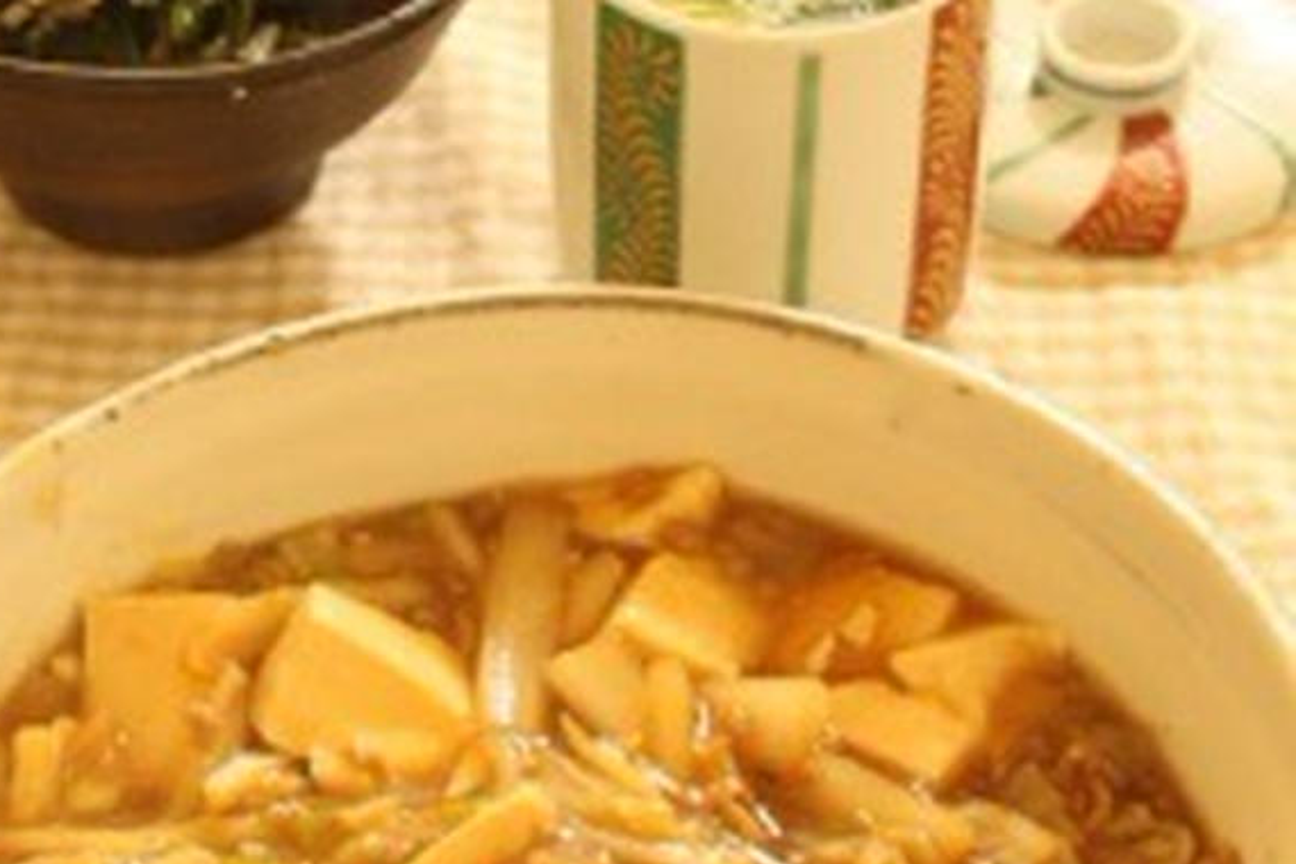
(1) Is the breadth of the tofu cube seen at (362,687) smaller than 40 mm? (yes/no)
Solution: Yes
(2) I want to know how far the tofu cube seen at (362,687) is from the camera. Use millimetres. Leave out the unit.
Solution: 623
